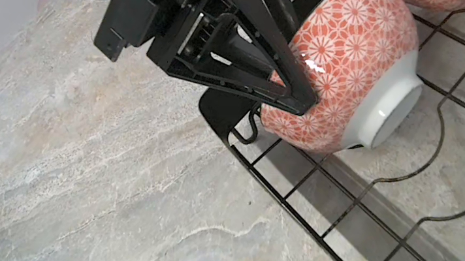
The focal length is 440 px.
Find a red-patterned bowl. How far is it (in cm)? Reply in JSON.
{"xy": [356, 44], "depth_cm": 23.4}
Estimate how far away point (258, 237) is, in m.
0.317
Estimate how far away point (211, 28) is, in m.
0.228
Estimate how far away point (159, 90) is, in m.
0.421
